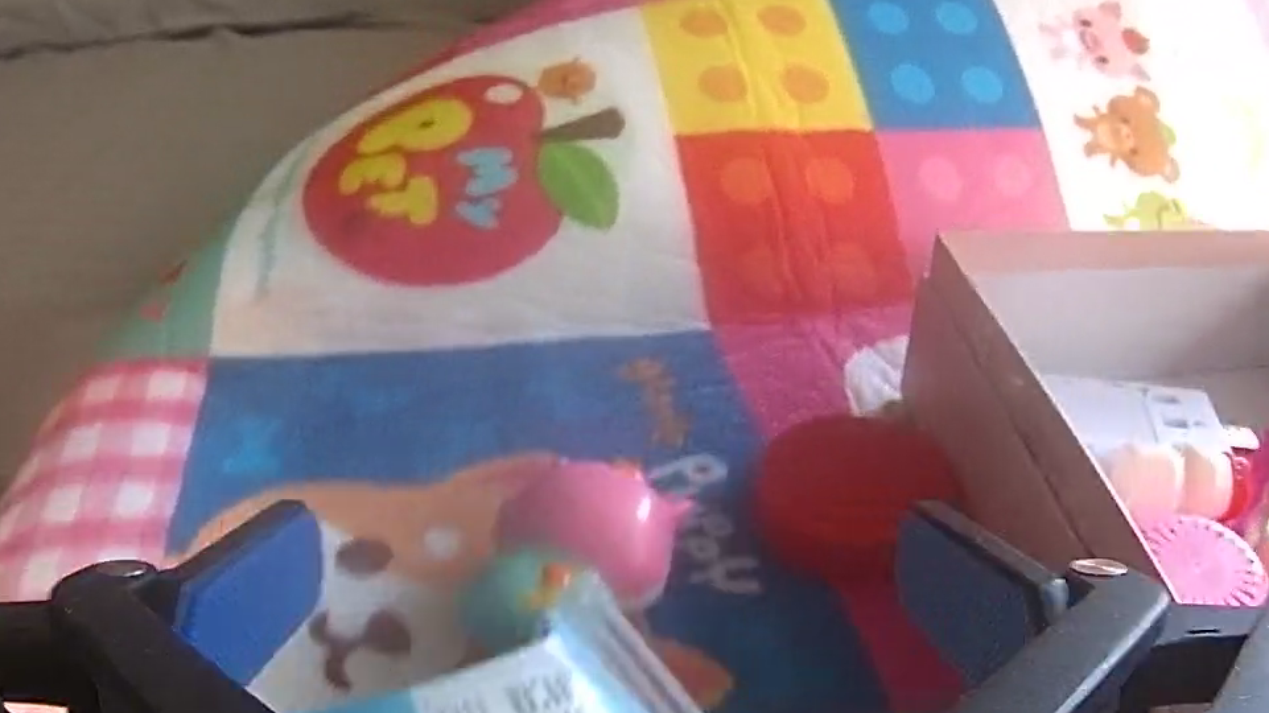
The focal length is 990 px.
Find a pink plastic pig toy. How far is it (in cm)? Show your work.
Position in the image: (604, 518)
Opposite edges: (523, 489), (671, 556)
Size in the image = sqrt((671 - 523)**2 + (556 - 489)**2) = 162 px
Physical size ~ 4.4 cm
Depth = focal length * physical size / size in the image = 990 * 4.4 / 162 = 26.9 cm
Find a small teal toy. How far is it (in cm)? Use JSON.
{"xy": [516, 589], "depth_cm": 24.2}
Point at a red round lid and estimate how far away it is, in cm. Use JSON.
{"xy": [839, 482], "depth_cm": 29.4}
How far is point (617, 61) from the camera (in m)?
0.467
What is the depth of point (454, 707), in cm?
18.4
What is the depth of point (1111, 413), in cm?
30.8
